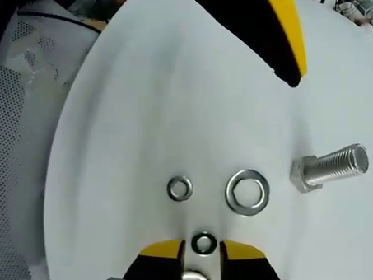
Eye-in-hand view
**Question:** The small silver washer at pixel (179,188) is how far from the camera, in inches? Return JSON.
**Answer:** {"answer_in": 5.1}

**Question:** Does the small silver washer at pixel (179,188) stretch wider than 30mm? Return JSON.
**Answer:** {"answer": false}

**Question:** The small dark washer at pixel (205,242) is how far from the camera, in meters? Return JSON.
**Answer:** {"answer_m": 0.120}

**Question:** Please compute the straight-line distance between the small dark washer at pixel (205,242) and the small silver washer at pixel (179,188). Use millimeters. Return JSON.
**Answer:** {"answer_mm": 45}

